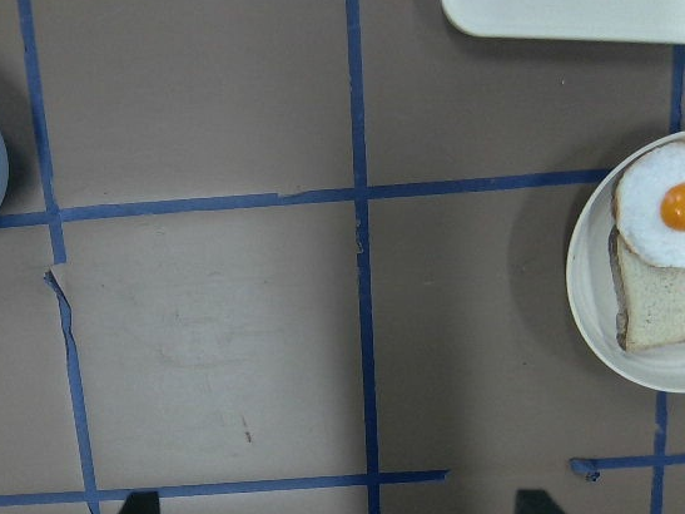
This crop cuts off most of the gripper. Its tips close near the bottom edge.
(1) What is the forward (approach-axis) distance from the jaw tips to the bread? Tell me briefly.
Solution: Looks like 29.0cm.
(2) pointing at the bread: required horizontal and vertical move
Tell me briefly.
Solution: About 26.4cm to the right and 0.7cm up.
